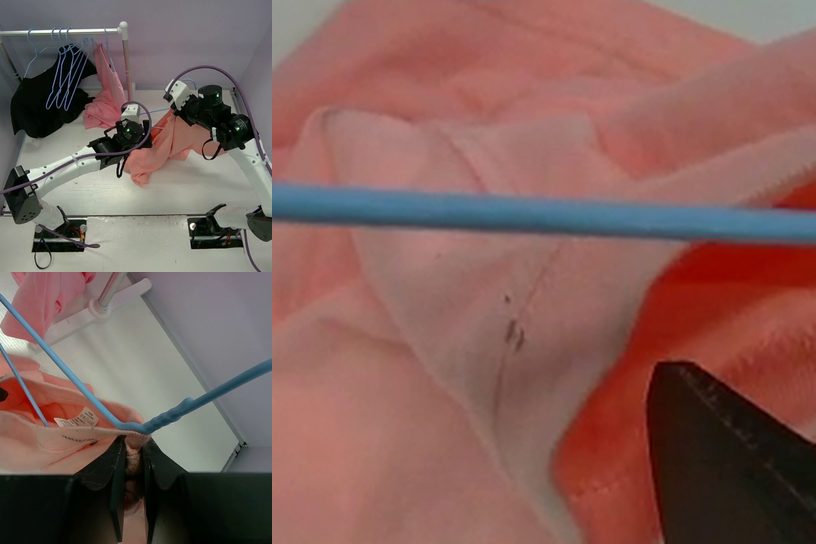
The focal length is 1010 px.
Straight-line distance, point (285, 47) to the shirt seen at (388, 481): 17 cm.
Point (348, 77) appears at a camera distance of 36 cm.
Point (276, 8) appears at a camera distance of 36 cm.
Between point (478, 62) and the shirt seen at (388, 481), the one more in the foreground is the shirt seen at (388, 481).
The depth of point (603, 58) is 40 cm.
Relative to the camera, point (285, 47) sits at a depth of 36 cm.
